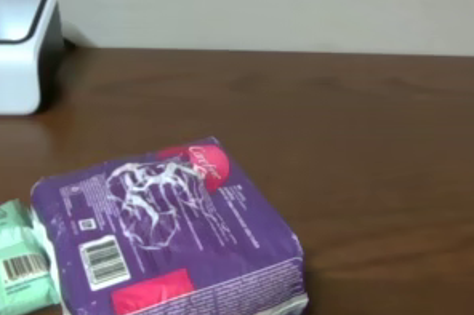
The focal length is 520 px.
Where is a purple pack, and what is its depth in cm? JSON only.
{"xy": [176, 258], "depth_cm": 24.1}
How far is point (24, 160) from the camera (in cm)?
41.4
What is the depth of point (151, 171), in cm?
29.2
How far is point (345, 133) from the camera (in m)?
0.451
